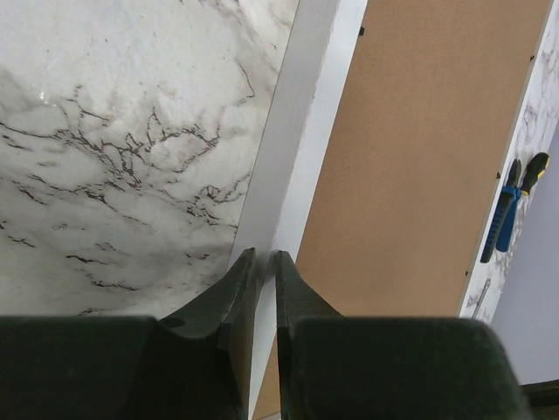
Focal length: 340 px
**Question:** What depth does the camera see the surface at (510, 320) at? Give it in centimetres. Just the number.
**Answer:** 65.1

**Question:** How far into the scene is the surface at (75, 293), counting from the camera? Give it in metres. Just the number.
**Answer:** 0.119

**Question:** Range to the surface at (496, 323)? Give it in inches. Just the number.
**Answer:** 26.1

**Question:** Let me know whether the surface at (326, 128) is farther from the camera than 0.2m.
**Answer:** nope

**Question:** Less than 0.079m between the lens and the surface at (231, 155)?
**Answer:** nope

